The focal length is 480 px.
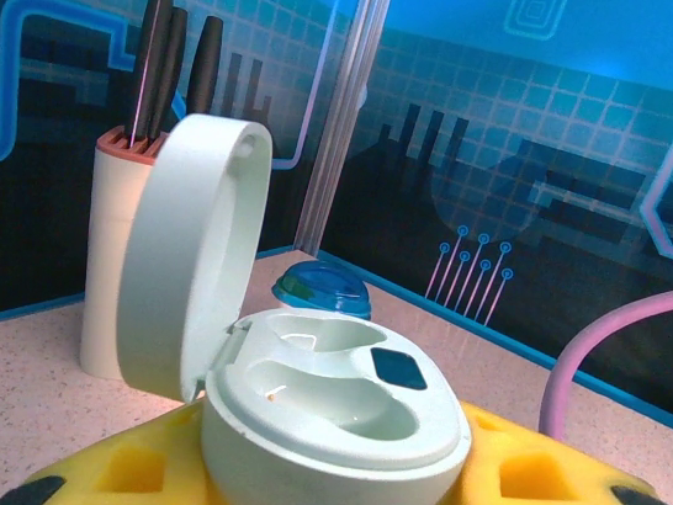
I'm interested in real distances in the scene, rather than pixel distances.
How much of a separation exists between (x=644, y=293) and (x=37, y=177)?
2.560ft

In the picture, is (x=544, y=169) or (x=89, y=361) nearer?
(x=89, y=361)

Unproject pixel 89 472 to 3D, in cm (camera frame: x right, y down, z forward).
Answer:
(-3.2, 2.9, 6.1)

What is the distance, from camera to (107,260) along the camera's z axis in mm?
376

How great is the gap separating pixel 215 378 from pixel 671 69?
77.8 centimetres

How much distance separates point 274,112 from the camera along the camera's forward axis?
0.737 metres

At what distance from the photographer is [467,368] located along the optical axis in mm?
627

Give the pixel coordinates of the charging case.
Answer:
[340,416]

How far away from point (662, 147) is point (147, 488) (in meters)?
0.773

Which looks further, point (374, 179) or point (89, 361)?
point (374, 179)

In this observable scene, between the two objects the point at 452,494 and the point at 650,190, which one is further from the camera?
the point at 650,190

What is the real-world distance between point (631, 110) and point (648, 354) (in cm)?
34.7

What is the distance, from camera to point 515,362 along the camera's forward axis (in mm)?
684

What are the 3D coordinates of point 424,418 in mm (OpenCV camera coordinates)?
(12, 23, 66)

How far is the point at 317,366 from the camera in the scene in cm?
7.6

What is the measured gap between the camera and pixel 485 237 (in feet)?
2.583

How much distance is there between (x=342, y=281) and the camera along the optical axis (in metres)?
0.487

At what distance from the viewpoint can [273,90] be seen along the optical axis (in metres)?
0.714
